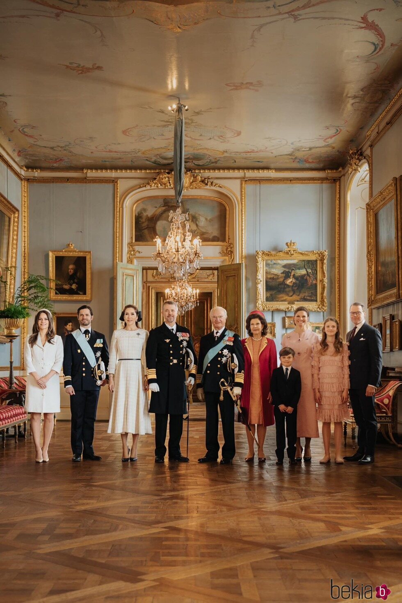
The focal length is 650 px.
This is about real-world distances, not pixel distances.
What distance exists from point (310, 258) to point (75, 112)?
220 inches

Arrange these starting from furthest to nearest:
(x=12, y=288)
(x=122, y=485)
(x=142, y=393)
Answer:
(x=12, y=288) > (x=142, y=393) > (x=122, y=485)

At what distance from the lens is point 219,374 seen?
21.8 ft

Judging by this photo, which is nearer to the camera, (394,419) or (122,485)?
(122,485)

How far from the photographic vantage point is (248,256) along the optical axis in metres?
13.5

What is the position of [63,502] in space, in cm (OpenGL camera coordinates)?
(-99, -145, -470)

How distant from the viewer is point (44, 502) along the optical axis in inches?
184

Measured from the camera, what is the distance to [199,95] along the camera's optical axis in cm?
965

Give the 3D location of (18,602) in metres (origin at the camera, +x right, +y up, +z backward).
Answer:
(-0.77, -1.27, -2.74)

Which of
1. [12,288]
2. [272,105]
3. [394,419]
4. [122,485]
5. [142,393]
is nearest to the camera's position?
[122,485]

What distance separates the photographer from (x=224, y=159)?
511 inches

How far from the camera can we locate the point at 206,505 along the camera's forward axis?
459 cm

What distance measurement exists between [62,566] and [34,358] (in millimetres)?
3837

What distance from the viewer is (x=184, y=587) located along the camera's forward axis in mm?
2912

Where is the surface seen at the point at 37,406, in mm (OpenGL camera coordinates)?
(-1689, -1088, -6727)

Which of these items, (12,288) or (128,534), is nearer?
(128,534)

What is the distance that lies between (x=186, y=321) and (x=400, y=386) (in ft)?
23.3

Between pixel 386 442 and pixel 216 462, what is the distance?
10.2 ft

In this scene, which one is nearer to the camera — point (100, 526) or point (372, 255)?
point (100, 526)

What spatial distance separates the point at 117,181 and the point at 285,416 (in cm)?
834

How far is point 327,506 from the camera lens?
15.0ft

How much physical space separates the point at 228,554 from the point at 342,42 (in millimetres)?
6706

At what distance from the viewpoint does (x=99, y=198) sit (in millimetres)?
13594
